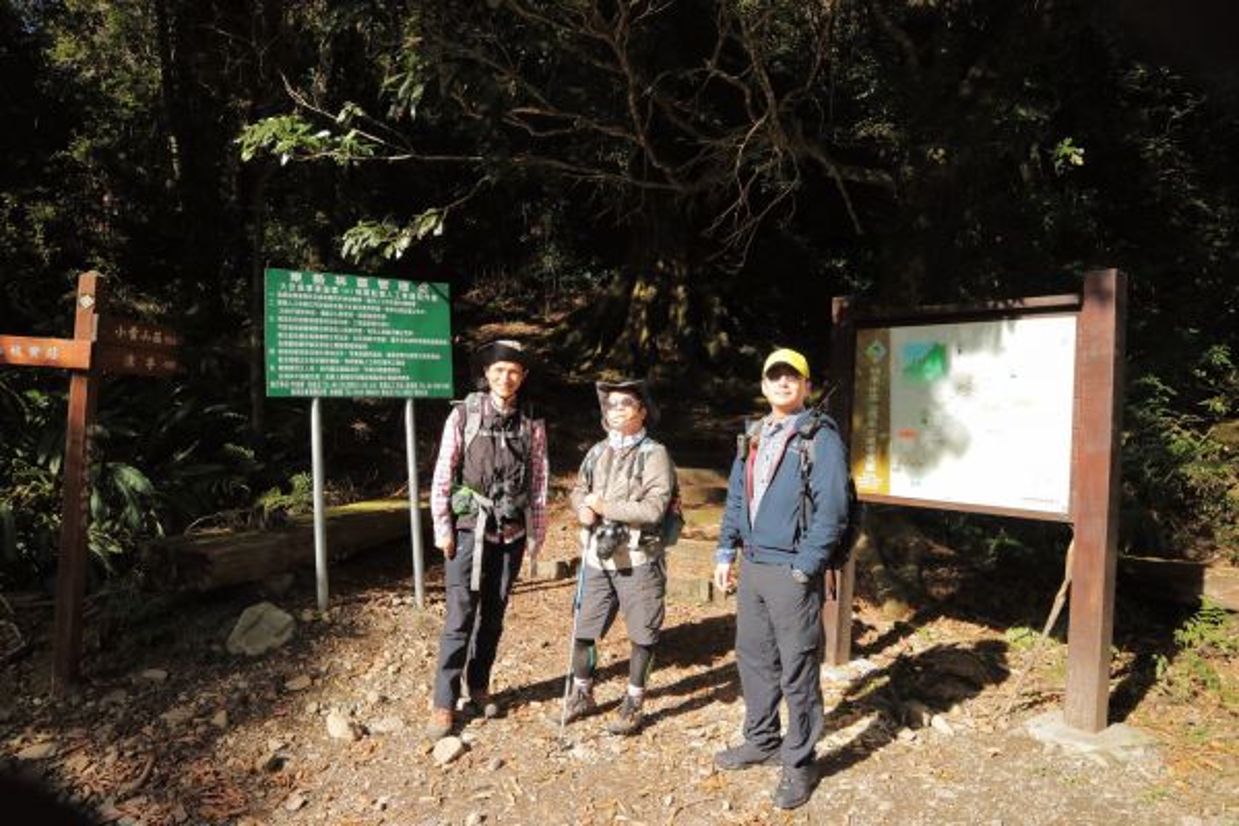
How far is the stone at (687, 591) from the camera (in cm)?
654.7
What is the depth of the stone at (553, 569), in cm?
700.0
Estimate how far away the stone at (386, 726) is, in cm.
449.2
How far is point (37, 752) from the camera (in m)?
4.184
